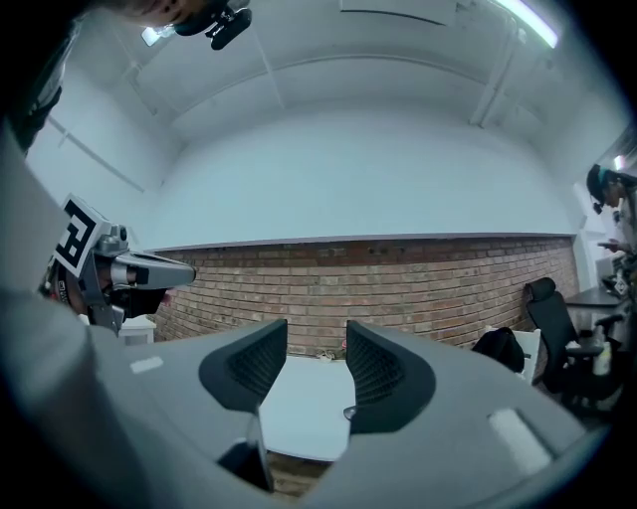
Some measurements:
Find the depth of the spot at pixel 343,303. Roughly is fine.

roughly 82 centimetres

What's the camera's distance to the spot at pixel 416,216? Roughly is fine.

roughly 75 centimetres

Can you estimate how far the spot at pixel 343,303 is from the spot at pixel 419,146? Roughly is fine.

roughly 126 centimetres

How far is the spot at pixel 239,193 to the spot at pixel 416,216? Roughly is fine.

roughly 118 centimetres

